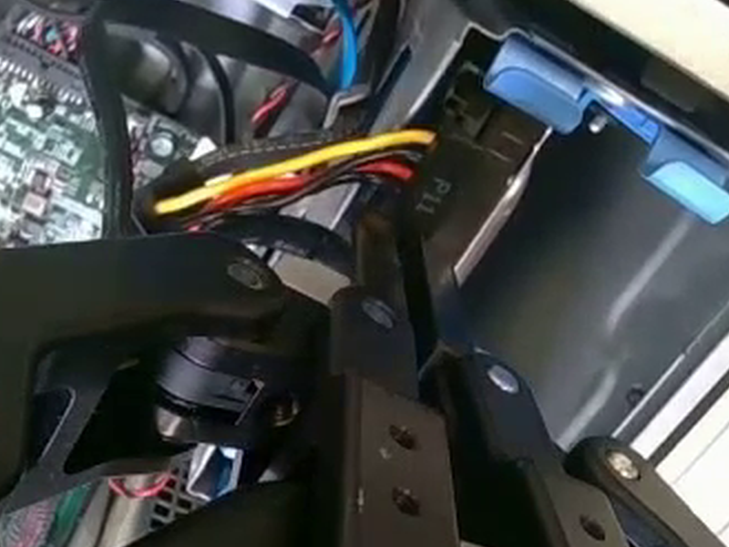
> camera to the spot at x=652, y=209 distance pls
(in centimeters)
The depth is 20.5 centimeters.
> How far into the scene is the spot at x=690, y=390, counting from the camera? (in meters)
The camera is 0.163 meters from the spot at x=690, y=390.
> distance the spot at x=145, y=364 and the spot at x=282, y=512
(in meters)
About 0.028 meters.
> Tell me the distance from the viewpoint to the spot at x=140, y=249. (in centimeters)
Estimated at 10.4 centimeters.
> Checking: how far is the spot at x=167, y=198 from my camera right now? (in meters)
Depth: 0.144 meters.
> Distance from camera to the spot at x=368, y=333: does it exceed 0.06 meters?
yes
